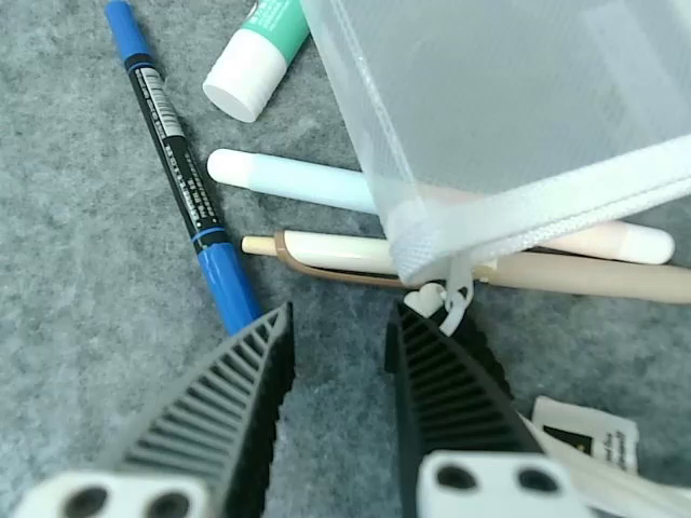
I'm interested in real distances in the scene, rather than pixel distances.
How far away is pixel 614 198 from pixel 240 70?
12.0cm

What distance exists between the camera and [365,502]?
0.15 m

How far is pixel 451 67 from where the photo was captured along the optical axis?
0.515 feet

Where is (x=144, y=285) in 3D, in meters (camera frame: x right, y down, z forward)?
(-0.068, 0.008, 0.166)

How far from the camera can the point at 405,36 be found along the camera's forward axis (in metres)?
0.16

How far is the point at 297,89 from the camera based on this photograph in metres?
0.17

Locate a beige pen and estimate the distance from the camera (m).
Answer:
(583, 276), 0.141 m

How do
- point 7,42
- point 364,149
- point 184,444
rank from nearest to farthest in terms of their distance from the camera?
1. point 184,444
2. point 364,149
3. point 7,42

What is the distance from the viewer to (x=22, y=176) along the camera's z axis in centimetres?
17.8

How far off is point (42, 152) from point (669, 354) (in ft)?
0.72

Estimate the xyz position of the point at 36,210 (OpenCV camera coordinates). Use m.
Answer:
(-0.110, -0.019, 0.175)

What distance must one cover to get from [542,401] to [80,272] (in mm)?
156

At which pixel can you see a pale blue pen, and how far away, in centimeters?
(292, 181), 15.7 centimeters

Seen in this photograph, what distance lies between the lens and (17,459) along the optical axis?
159mm

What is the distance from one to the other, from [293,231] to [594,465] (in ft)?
0.35

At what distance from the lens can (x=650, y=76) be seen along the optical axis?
0.15 metres

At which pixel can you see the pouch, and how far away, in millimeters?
(517, 109), 152 millimeters

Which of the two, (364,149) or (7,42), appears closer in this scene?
(364,149)

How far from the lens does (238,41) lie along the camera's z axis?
16.4cm

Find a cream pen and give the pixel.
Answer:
(334, 249)

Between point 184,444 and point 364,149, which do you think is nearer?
point 184,444
